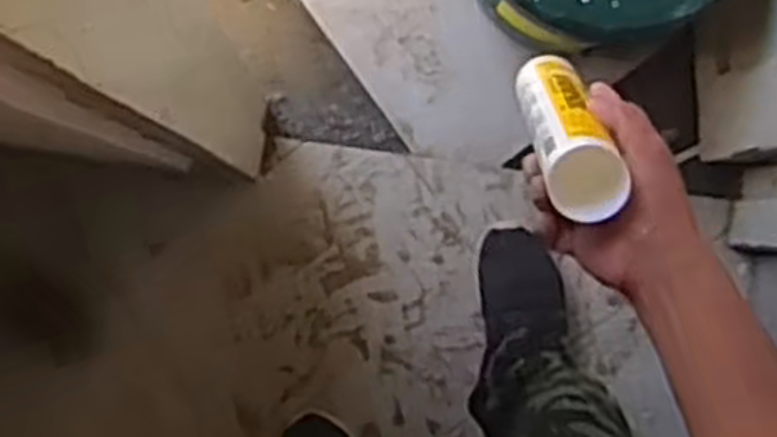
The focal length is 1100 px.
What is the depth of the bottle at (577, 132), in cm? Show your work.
Edge pixels: (545, 55), (601, 224)
Real size ≈ 12.9 cm
Size in pixels = √((601 - 545)² + (224 - 55)²) = 178 px
Depth = focal length × real size / size in pixels = 1100 × 12.9 / 178 = 79.7 cm
